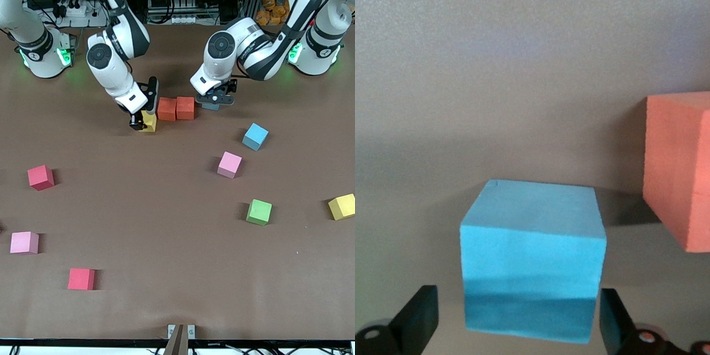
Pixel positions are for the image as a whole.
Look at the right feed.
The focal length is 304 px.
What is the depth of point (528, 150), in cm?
16.9
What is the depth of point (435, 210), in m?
0.186
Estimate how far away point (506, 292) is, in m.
0.134
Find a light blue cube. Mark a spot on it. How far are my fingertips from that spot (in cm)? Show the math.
Where the fingertips would meet: at (518, 305), depth ≈ 16.4 cm
Light blue cube: at (532, 258), depth ≈ 12.7 cm
Ahead = object depth − fingertip depth = 12.7 − 16.4 = -3.7 cm
Right of the fingertips ≈ 0.8 cm
Down from the fingertips ≈ -3.4 cm
Distance = √(ahead² + right² + down²) = √((-3.7)² + 0.8² + (-3.4)²) = 5.1 cm
